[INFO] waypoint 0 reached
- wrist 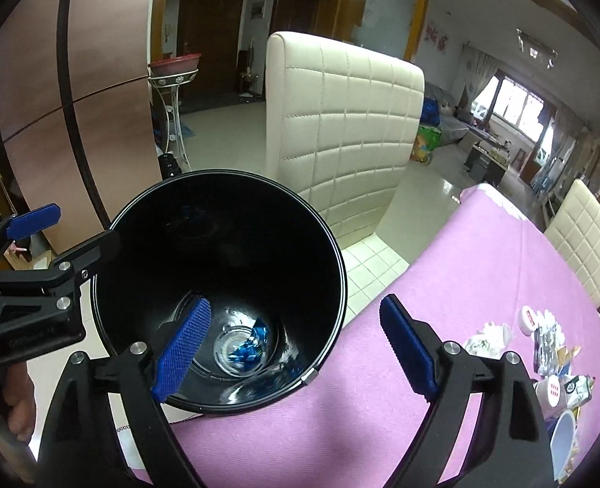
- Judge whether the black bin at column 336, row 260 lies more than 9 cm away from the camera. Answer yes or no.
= yes
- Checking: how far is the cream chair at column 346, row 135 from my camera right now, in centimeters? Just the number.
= 37.5
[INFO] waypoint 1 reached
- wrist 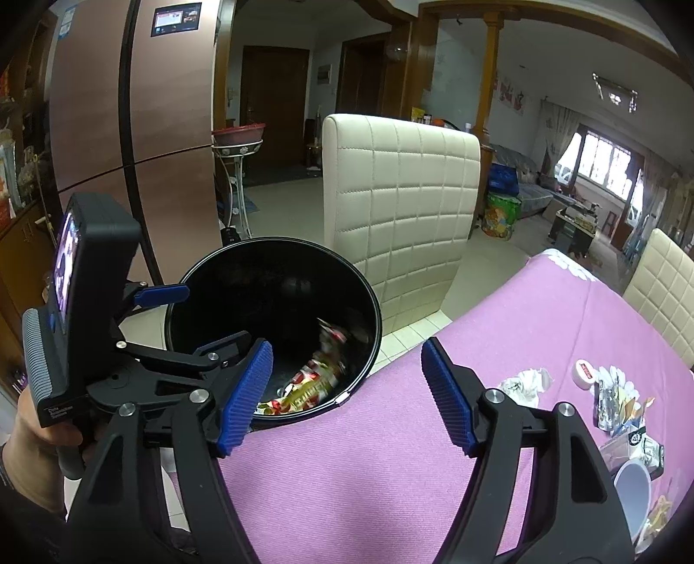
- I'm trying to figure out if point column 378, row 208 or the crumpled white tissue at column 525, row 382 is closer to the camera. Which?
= crumpled white tissue at column 525, row 382
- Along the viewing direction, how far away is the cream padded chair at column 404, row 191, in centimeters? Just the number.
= 45.5
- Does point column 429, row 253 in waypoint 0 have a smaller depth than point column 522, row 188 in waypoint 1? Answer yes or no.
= yes
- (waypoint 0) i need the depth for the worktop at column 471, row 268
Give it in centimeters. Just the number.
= 25.0
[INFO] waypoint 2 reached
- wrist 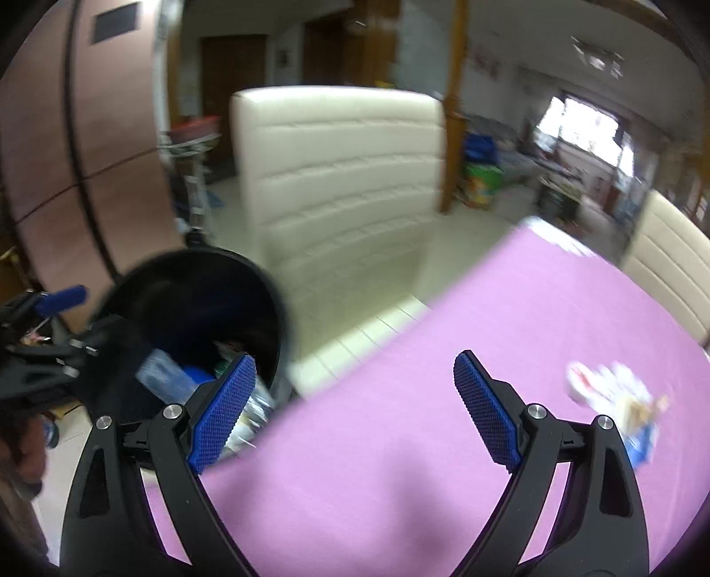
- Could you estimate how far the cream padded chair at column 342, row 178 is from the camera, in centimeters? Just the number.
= 38.9
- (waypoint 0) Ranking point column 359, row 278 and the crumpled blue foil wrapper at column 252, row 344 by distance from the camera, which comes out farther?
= point column 359, row 278
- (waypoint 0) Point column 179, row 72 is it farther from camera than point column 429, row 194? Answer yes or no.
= no
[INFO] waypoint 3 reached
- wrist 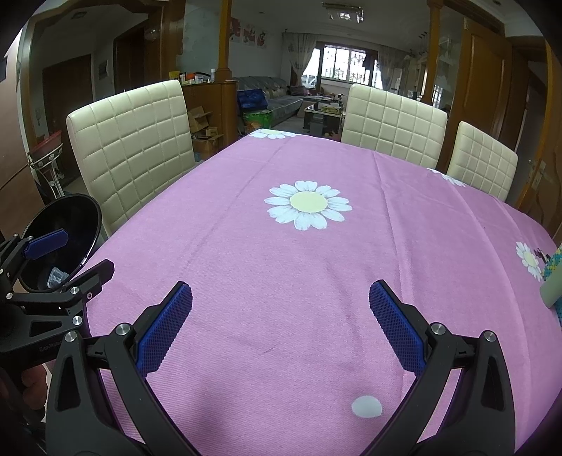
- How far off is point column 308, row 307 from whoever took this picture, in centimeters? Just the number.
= 20.3
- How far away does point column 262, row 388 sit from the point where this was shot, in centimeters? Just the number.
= 13.9
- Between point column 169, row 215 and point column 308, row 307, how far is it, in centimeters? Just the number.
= 23.7
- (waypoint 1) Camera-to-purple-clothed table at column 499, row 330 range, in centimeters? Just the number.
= 28.0
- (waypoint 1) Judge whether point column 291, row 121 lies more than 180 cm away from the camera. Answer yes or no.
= yes
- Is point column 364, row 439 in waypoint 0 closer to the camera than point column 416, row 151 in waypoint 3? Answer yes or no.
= yes
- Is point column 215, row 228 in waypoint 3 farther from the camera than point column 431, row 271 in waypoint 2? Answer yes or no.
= no
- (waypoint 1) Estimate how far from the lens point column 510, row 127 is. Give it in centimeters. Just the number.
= 325.5
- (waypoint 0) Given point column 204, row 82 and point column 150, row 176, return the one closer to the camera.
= point column 150, row 176
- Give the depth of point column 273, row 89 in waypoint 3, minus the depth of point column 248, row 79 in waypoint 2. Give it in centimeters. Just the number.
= 129.2
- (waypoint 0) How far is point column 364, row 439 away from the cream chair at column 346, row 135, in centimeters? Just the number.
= 40.8
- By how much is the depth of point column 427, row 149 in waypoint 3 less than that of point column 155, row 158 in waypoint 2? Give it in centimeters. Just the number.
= 21.0
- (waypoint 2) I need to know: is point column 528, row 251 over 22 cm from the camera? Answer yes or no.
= yes
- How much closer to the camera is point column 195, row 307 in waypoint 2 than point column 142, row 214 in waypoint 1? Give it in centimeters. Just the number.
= 67.1
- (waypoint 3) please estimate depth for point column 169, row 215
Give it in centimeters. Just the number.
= 29.8
